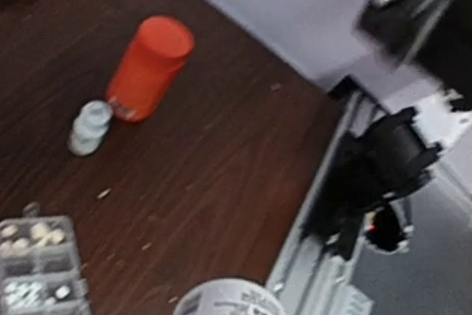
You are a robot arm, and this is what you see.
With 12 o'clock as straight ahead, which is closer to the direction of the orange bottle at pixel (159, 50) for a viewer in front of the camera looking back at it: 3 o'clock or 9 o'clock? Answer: 3 o'clock
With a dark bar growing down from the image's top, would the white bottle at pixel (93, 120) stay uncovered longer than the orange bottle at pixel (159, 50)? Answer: Yes
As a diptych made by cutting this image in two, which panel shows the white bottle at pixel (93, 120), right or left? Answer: Left
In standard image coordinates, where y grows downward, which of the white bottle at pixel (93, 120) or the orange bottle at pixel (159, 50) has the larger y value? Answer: The white bottle
